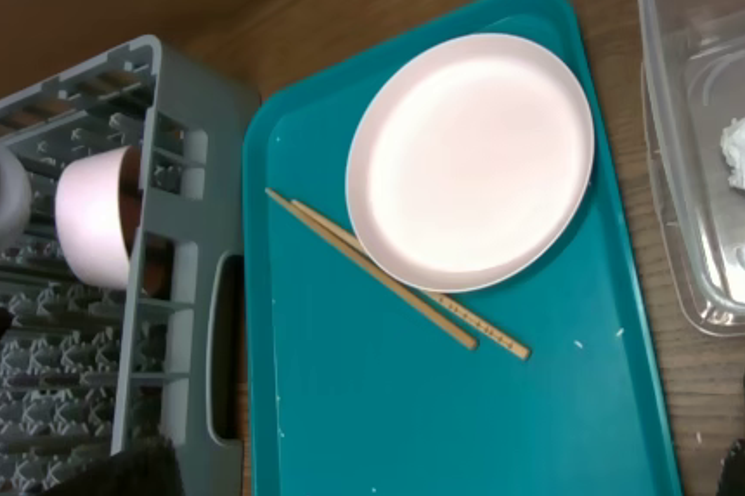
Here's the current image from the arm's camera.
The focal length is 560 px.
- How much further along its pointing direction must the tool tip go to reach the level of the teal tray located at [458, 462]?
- Something like 8.2 in.
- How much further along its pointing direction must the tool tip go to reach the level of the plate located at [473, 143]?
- Something like 13.1 in.
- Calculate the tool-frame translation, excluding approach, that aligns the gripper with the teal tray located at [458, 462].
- Move 0.2 in right and 7.9 in down.
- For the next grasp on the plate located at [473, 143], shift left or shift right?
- Right, as far as I can tell.
